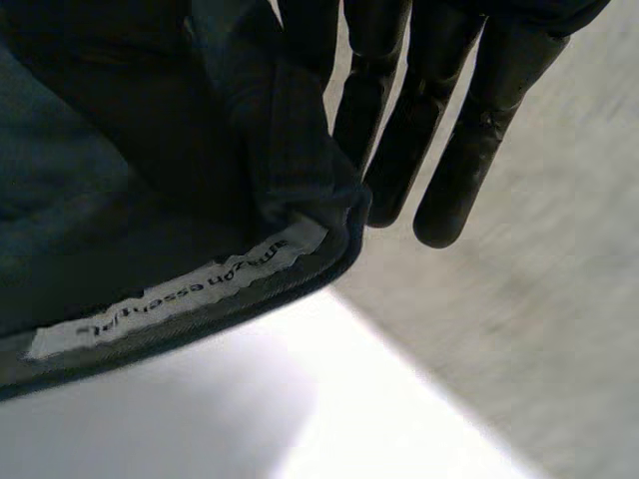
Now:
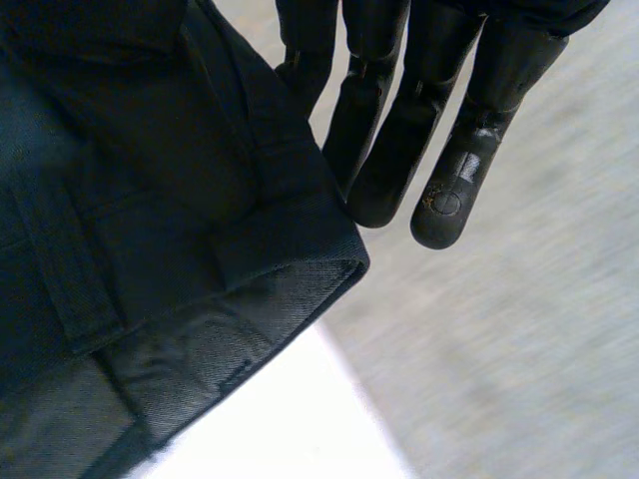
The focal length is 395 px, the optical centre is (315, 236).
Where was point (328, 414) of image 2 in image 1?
[369, 352]
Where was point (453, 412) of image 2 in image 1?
[502, 310]
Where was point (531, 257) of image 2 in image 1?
[531, 113]
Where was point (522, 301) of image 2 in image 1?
[537, 164]
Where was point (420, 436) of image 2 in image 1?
[475, 349]
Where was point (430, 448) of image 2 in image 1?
[490, 358]
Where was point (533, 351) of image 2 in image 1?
[566, 213]
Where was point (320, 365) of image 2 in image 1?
[343, 308]
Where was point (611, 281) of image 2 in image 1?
[627, 105]
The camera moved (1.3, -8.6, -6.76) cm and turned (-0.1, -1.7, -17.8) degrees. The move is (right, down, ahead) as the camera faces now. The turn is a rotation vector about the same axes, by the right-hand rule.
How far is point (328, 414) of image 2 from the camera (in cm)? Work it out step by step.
Same point in image 1: (369, 352)
Lens distortion: small
Corrected for the turn = (369, 352) rotated by (0.1, 1.7, 17.8) degrees = (343, 364)
Shift in y = 364 - 414 = -50 px
Pixels from centre = 364 - 236 = 128 px
Depth = (focal length * move down - pixels from centre * move ahead) / shift = (395 * (-8.6) - 128 * (-6.76)) / (-50) = (-3397 - (-865.28)) / (-50) = -2531.72 / (-50) = 50.6 cm
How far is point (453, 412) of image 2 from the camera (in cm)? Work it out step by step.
Same point in image 1: (502, 310)
Lens distortion: small
Corrected for the turn = (502, 310) rotated by (0.1, 1.7, 17.8) degrees = (484, 366)
Shift in y = 366 - 412 = -46 px
Pixels from centre = 366 - 236 = 130 px
Depth = (focal length * move down - pixels from centre * move ahead) / shift = (395 * (-8.6) - 130 * (-6.76)) / (-46) = (-3397 - (-878.8)) / (-46) = -2518.2 / (-46) = 54.7 cm
